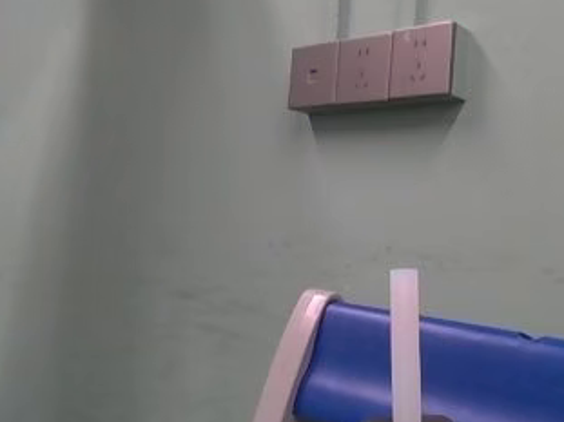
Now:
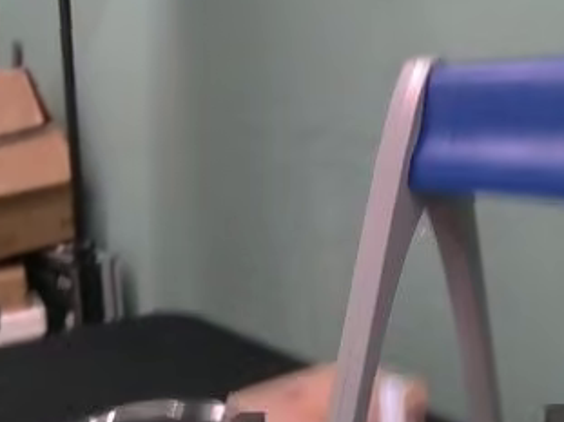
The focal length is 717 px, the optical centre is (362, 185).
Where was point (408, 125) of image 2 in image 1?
[300, 355]
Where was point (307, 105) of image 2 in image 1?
[192, 267]
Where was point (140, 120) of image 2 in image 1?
[12, 249]
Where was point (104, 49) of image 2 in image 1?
out of view
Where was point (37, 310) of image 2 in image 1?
out of view
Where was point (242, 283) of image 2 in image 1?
out of view
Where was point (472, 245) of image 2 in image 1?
out of view
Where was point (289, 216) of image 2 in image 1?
[155, 376]
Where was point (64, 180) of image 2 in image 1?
out of view
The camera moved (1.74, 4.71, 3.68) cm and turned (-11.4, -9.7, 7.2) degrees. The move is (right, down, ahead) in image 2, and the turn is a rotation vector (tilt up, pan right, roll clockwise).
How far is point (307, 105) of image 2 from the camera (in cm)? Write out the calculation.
Match in image 1: (192, 267)
Lens distortion: small
Without the rotation = (192, 267) rotated by (11.4, 9.7, -7.2) degrees = (319, 136)
Parallax in y = 136 - 105 = 31 px
Pixels from centre = 136 - 185 = -49 px
Depth = (focal length * move down - pixels from centre * move ahead) / parallax = (717 * 4.71 - (-49) * 3.68) / 31 = (3377.07 - (-180.32)) / 31 = 3557.39 / 31 = 114.8 cm
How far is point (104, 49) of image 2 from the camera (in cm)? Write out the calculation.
Match in image 1: out of view, so can't triangulate
Depth by eye ~ 174.1 cm
